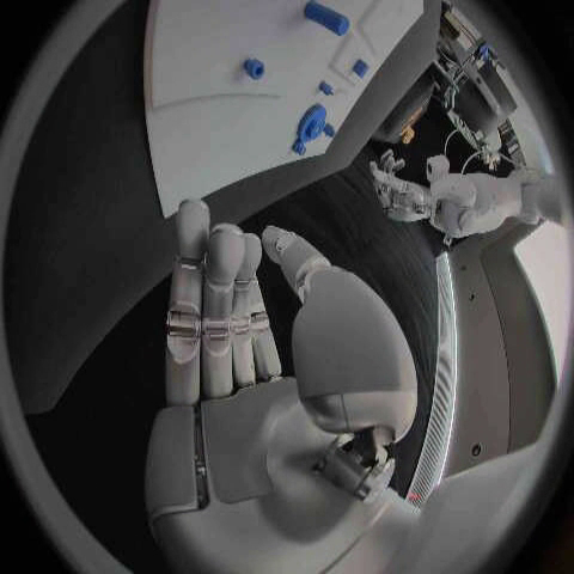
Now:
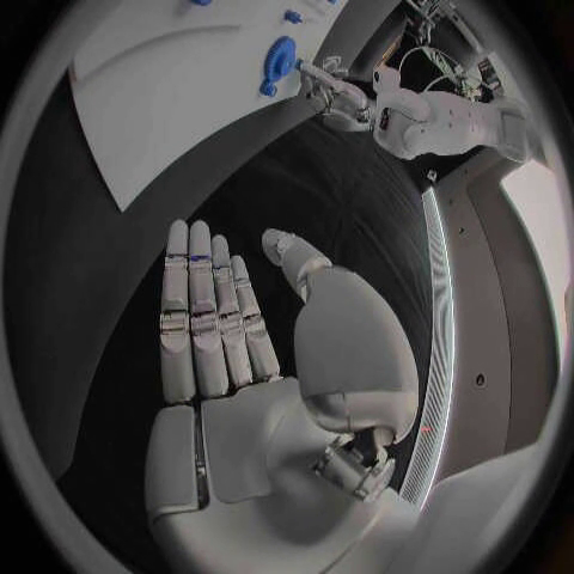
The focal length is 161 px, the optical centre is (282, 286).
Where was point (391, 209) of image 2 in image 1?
[403, 269]
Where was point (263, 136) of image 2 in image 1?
[290, 185]
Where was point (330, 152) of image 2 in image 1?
[350, 206]
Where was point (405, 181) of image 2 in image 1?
[421, 243]
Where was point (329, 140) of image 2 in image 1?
[351, 194]
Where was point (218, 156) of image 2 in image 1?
[249, 195]
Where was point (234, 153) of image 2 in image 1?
[263, 196]
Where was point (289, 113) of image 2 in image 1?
[316, 167]
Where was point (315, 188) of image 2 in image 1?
[332, 238]
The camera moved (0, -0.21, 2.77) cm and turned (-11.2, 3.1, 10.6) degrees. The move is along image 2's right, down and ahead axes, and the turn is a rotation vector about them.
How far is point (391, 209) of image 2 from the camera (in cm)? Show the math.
Same point in image 1: (403, 269)
Lens distortion: too large to triangulate
Estimated depth ≈ 132.0 cm
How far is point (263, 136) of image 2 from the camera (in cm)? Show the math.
Same point in image 1: (290, 185)
Lens distortion: too large to triangulate
Estimated depth ≈ 31.2 cm
